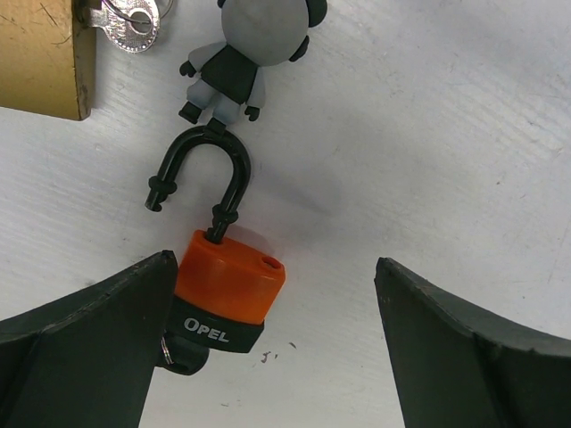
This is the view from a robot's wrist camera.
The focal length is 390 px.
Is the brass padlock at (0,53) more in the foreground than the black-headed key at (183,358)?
yep
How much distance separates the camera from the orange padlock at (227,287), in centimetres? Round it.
15cm
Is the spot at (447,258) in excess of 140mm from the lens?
yep
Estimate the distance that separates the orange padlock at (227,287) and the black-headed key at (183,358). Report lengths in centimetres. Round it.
5cm
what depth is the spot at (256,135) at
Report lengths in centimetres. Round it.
15cm
